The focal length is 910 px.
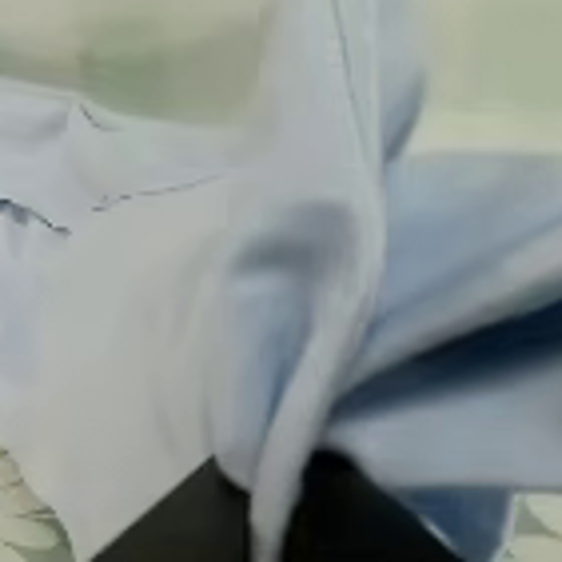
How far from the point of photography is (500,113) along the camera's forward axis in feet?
1.110

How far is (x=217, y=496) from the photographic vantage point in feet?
0.508

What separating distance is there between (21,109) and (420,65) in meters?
0.161

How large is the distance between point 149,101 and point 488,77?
5.36 inches

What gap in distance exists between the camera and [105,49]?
0.379 meters

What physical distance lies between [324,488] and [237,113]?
231 millimetres

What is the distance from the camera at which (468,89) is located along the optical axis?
340 mm

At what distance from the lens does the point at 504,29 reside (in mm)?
335

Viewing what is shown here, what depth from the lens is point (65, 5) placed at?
14.99 inches

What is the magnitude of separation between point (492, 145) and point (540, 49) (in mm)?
38

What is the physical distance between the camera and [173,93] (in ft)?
1.224

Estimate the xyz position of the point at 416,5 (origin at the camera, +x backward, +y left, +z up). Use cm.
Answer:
(-34.1, -5.0, 10.3)

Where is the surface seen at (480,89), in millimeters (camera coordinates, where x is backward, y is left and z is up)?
(-339, -74, 71)

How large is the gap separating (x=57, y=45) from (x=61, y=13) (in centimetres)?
1.3

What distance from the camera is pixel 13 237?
0.372m

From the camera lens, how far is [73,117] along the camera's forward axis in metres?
0.365

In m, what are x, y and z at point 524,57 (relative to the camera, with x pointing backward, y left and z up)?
(-0.334, -0.088, 0.081)

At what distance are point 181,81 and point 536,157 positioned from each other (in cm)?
14.3
